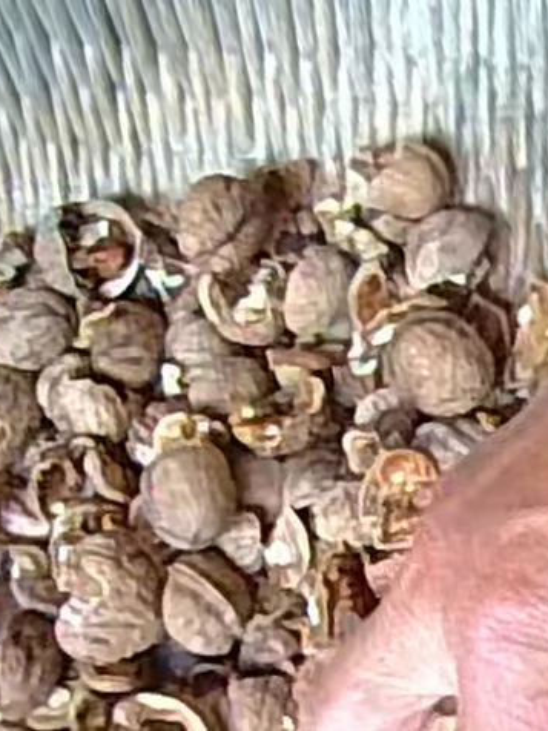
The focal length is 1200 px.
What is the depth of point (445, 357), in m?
0.351
